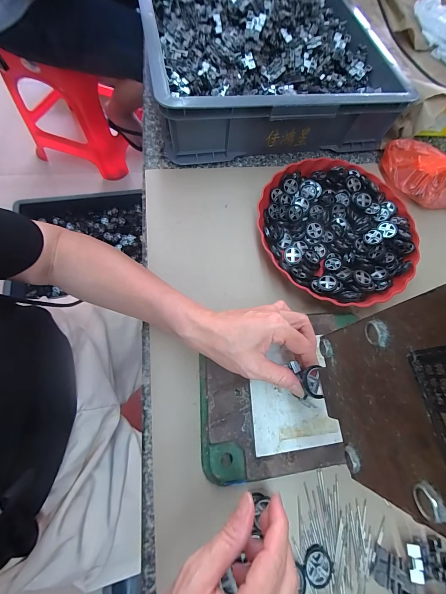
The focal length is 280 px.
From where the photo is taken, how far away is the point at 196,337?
286 mm

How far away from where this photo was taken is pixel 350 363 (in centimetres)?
14.8

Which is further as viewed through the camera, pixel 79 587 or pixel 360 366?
pixel 79 587

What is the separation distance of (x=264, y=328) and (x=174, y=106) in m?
0.30

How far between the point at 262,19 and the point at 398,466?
2.140 ft

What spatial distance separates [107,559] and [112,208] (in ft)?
3.33

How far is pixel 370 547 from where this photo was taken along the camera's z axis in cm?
32.7

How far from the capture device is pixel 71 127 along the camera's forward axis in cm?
124.6

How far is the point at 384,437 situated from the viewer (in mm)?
128

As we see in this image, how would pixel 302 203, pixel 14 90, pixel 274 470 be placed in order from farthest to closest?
pixel 14 90 > pixel 302 203 > pixel 274 470

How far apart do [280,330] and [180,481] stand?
0.20 metres

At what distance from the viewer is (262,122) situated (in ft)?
1.30

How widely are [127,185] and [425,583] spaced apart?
1.38m

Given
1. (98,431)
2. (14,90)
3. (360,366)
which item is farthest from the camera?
(14,90)

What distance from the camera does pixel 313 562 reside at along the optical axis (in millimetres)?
323

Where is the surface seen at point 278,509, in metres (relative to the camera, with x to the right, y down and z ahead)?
(0.047, 0.157, 0.244)

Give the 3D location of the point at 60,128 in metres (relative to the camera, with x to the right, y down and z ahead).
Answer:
(-0.715, -0.774, 1.215)

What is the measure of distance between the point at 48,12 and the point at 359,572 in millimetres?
1227

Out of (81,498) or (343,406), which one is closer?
(343,406)

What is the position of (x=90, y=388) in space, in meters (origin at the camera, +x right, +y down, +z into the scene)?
(-0.178, 0.116, 0.445)

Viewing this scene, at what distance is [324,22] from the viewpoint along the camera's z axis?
44.8 cm

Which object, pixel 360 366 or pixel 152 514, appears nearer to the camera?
pixel 360 366

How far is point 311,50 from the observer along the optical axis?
0.43 meters
